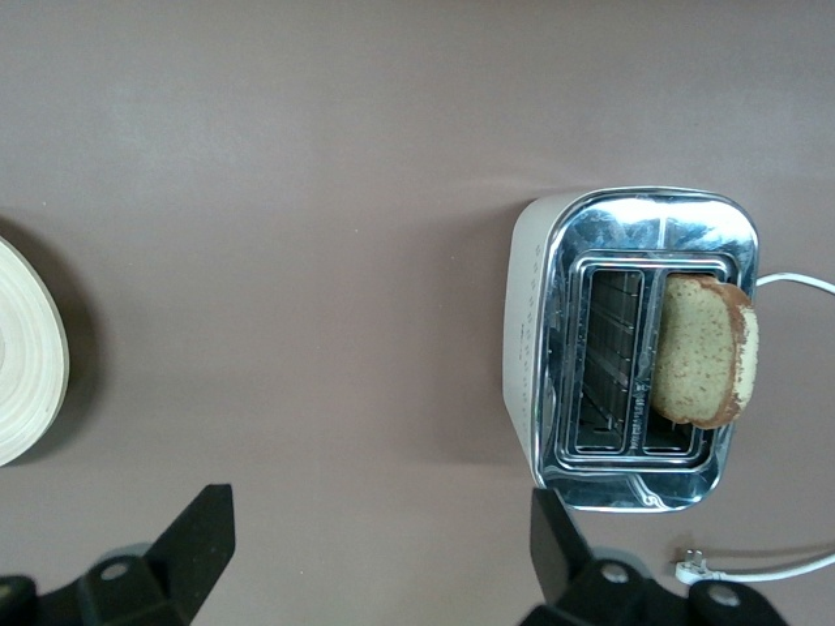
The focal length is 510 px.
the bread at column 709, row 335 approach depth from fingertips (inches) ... 6.9
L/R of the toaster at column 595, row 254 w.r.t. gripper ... right
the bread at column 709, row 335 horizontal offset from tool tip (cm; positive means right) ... 20.6
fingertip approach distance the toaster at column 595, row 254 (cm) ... 19.6
